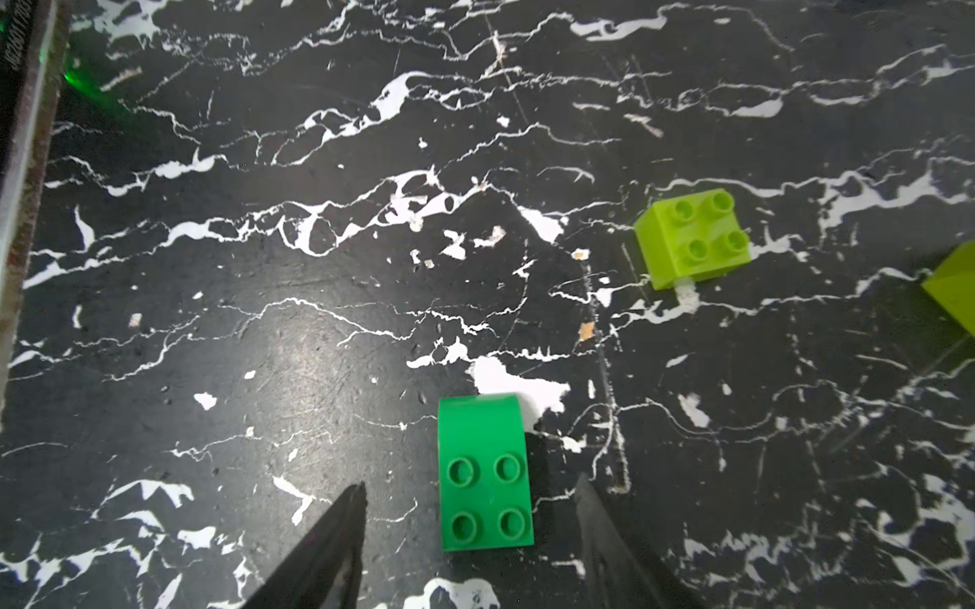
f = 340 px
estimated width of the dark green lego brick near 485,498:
1.2 inches
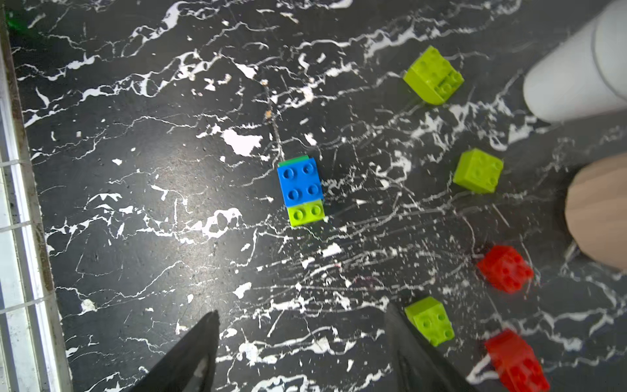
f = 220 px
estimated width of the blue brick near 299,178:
1.2 inches
